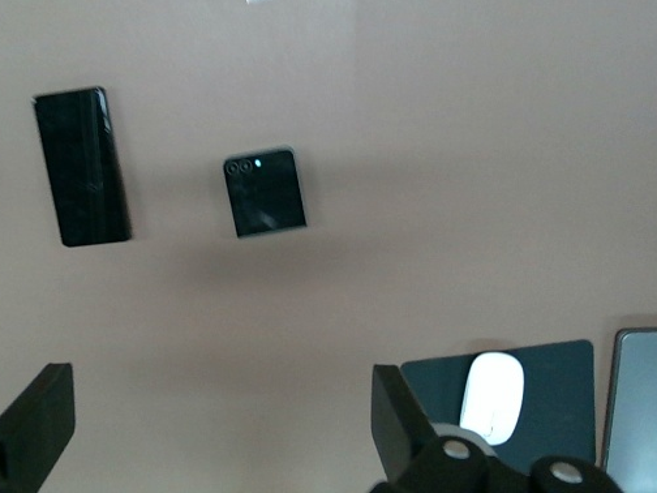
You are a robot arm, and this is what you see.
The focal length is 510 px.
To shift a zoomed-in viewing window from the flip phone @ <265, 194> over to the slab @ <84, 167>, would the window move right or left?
Left.

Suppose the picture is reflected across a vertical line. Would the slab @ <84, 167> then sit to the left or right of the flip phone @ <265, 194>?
Right.

